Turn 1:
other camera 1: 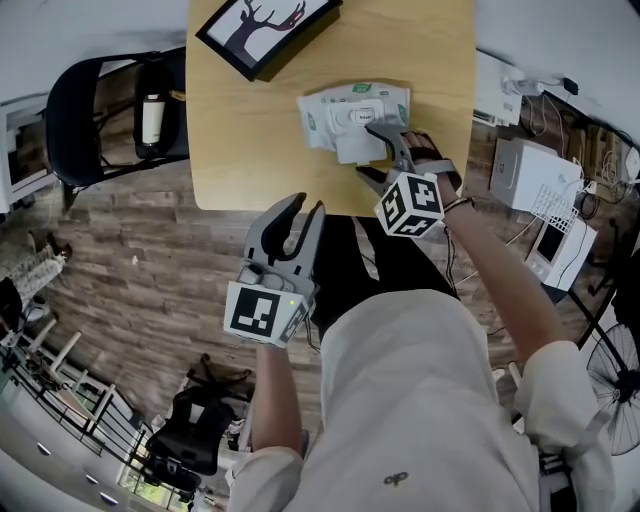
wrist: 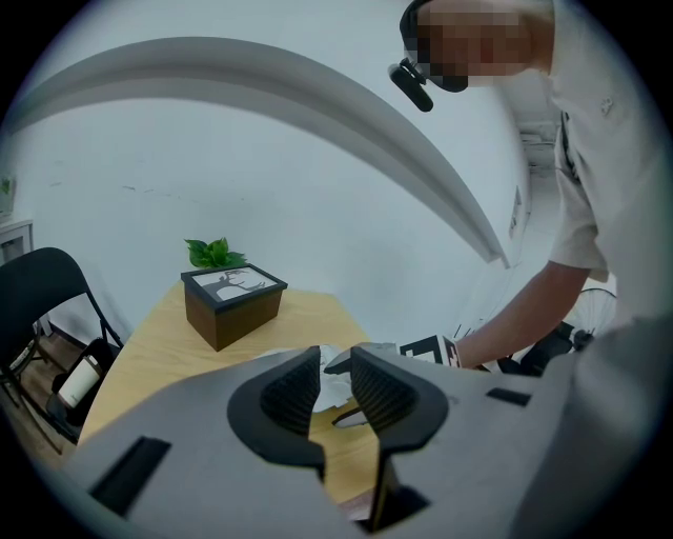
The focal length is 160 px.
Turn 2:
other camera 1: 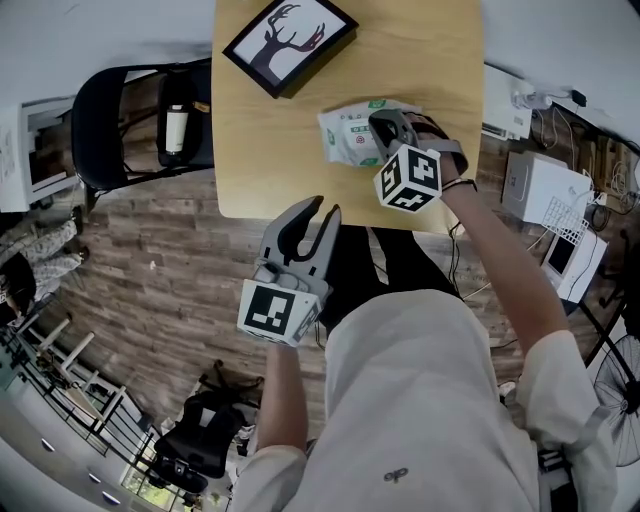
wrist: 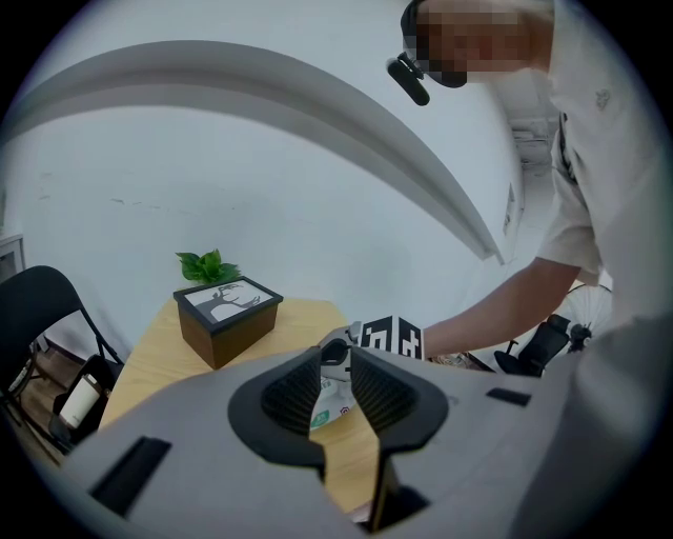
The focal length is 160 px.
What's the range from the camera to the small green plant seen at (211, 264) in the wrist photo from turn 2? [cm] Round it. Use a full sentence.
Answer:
The z-distance from the camera to the small green plant seen at (211, 264) in the wrist photo from turn 2 is 43 centimeters.
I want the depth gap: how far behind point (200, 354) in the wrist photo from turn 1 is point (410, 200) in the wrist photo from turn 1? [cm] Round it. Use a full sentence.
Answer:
The extra depth of point (410, 200) in the wrist photo from turn 1 over point (200, 354) in the wrist photo from turn 1 is 49 centimeters.
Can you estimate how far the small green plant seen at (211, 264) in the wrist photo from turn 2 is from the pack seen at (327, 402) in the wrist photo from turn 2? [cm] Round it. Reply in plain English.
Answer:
Straight-line distance, the pack seen at (327, 402) in the wrist photo from turn 2 to the small green plant seen at (211, 264) in the wrist photo from turn 2: 50 centimeters.
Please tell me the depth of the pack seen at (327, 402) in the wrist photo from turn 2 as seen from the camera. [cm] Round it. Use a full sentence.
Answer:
The pack seen at (327, 402) in the wrist photo from turn 2 is at a depth of 23 centimeters.
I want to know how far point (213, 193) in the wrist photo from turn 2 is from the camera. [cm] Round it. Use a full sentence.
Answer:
The camera sees point (213, 193) in the wrist photo from turn 2 at a depth of 41 centimeters.
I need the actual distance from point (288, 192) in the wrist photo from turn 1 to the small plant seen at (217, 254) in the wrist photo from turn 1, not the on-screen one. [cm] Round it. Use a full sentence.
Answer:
As the crow flies, point (288, 192) in the wrist photo from turn 1 to the small plant seen at (217, 254) in the wrist photo from turn 1 is 32 centimeters.
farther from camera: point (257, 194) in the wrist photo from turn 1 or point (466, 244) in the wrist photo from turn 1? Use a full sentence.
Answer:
Of the two, point (257, 194) in the wrist photo from turn 1 and point (466, 244) in the wrist photo from turn 1, the farther is point (466, 244) in the wrist photo from turn 1.
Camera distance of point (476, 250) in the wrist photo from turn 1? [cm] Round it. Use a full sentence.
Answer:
The estimated depth of point (476, 250) in the wrist photo from turn 1 from the camera is 118 centimeters.
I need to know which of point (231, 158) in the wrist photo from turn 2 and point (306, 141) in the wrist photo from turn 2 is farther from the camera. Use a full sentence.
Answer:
When point (231, 158) in the wrist photo from turn 2 and point (306, 141) in the wrist photo from turn 2 are compared by camera distance, the farther is point (306, 141) in the wrist photo from turn 2.
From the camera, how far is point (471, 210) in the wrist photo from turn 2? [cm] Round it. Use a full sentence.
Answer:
The camera's distance to point (471, 210) in the wrist photo from turn 2 comes out to 82 centimeters.
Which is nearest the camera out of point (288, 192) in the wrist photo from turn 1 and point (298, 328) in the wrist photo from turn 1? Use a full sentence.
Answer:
Looking at point (288, 192) in the wrist photo from turn 1 and point (298, 328) in the wrist photo from turn 1, the camera sits closer to point (298, 328) in the wrist photo from turn 1.
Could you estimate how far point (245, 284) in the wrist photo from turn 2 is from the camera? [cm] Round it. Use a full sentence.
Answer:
Looking through the camera, point (245, 284) in the wrist photo from turn 2 is about 40 centimeters away.
